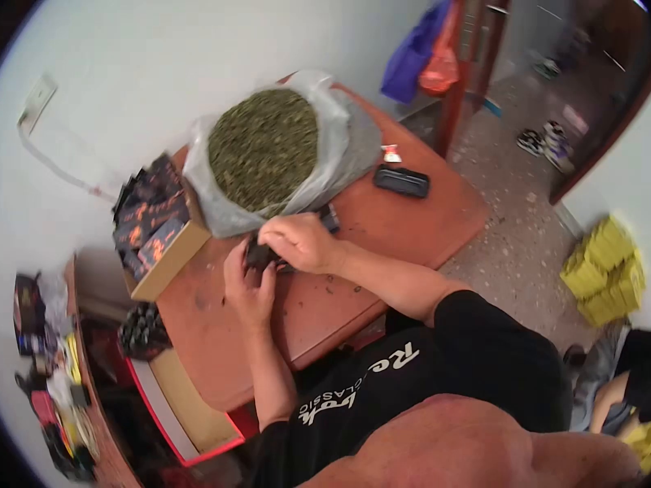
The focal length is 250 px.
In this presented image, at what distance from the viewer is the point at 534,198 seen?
45.90 inches

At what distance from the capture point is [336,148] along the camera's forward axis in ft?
1.377

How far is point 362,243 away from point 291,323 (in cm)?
20.4

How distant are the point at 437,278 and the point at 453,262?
34.88 inches

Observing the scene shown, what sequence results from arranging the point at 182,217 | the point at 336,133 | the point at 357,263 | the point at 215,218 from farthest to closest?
the point at 182,217
the point at 215,218
the point at 336,133
the point at 357,263

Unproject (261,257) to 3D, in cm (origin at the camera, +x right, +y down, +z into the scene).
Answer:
(-10.4, 2.2, 39.5)

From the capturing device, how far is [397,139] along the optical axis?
528 mm

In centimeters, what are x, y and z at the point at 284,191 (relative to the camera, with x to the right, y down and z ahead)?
(-7.8, -9.9, 46.6)

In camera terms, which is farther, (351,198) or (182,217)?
(182,217)

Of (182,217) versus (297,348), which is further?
(182,217)

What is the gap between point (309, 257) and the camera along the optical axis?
0.334 metres

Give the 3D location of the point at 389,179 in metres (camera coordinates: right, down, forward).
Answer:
(0.128, -0.130, 0.480)

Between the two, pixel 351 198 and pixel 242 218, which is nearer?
pixel 242 218

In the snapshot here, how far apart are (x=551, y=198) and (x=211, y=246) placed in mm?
1889

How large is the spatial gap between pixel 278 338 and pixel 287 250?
219 mm

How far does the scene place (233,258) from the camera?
1.245ft

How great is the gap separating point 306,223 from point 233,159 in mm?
225

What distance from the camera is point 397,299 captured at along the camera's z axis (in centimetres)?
38.4

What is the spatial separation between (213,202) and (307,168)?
0.614ft

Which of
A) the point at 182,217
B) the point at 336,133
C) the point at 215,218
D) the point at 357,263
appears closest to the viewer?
the point at 357,263

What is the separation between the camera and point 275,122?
0.437 meters

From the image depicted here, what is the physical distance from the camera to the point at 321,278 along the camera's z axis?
1.511ft

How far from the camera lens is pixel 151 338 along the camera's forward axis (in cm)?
59.9
